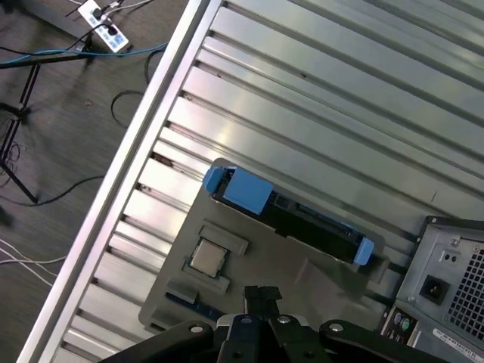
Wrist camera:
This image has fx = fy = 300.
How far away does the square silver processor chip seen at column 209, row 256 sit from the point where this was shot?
32.8 cm.

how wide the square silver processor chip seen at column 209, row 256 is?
3.3 cm.

